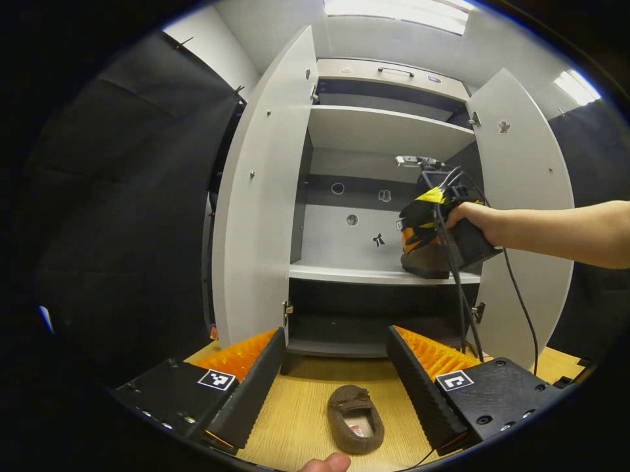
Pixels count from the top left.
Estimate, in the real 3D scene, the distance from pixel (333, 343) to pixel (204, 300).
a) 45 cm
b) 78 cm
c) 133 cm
b
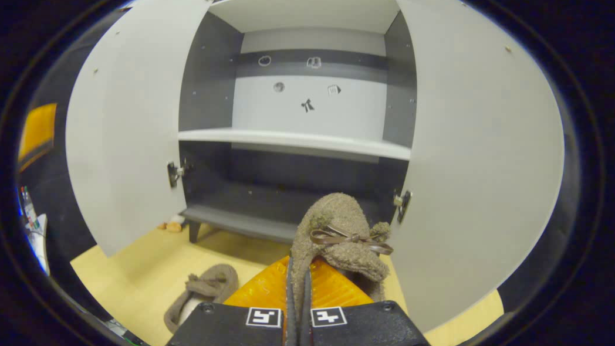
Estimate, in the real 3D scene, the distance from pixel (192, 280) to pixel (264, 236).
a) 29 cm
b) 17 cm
b
